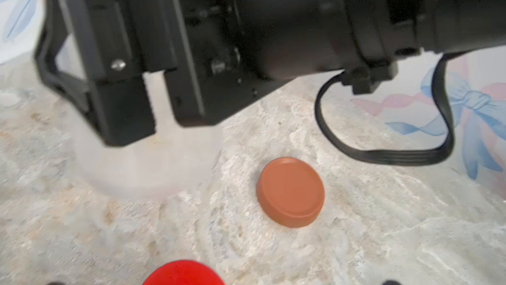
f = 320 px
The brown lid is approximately eight centimetres in width.
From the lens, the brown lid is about thirty-nine centimetres away.
